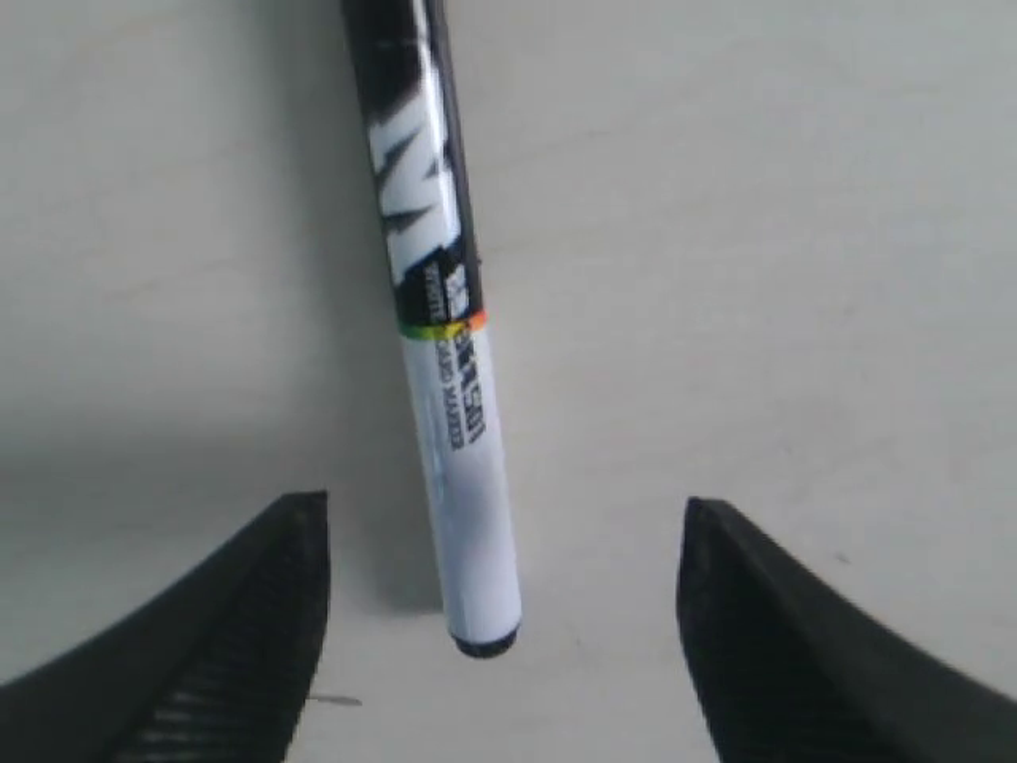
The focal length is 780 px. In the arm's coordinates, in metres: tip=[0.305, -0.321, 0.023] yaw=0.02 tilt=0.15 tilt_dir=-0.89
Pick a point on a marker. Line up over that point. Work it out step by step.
Marker: at (456, 447)
Where the gripper would land: (503, 470)
Error right in the image: about -0.008 m
Error up in the image: about 0.006 m
Image right, in the arm's axes = (cos(yaw), sin(yaw)) = (cos(0.02), sin(0.02)) = (1.000, 0.020)
Image up, in the arm's axes = (-sin(yaw), cos(yaw)) = (-0.020, 1.000)
Move = error right * image right + error up * image up = -0.008 * (1.000, 0.020) + 0.006 * (-0.020, 1.000) = (-0.008, 0.006) m
New position = tip + move = (0.305, -0.321) + (-0.008, 0.006) = (0.297, -0.315) m
Distance to move = sqrt((-0.008)^2 + 0.006^2) = 0.010 m
Lined up already (within 0.02 m)? 0.010 < 0.02, so yes
